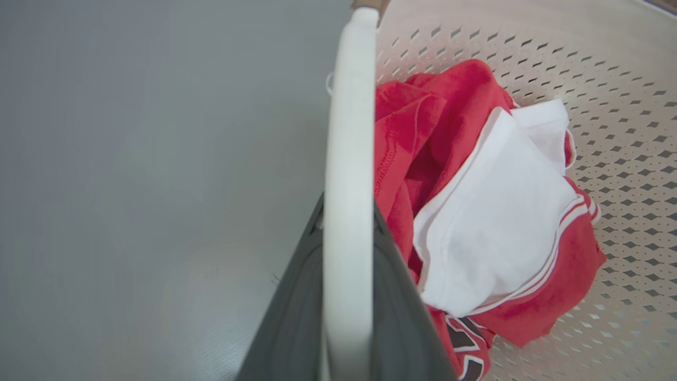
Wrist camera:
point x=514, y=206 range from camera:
15.7 centimeters
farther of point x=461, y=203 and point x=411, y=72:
point x=411, y=72
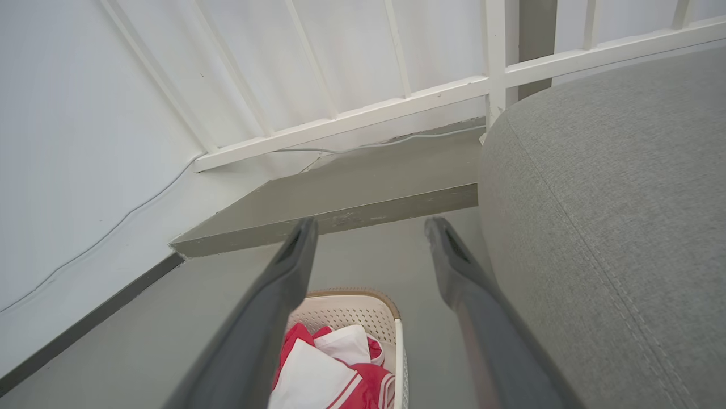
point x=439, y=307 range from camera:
52.2 centimeters
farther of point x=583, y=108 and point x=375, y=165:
point x=375, y=165
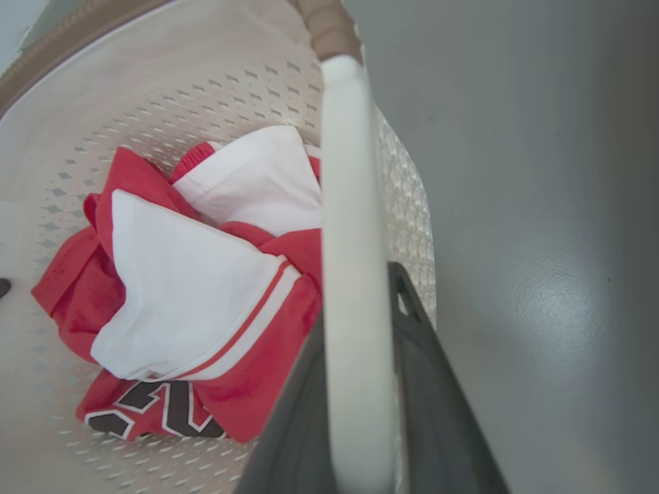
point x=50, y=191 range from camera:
22.2 centimeters
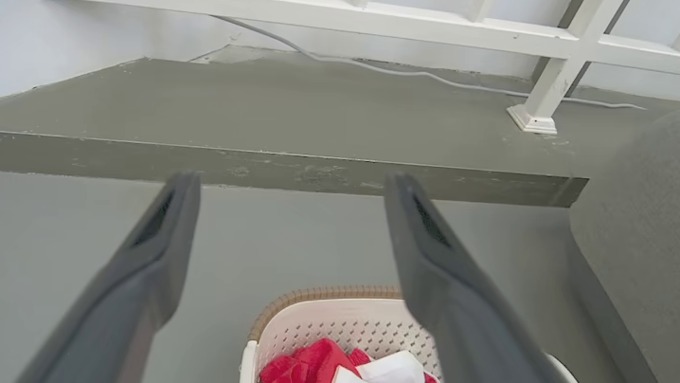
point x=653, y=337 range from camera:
53.4 centimeters
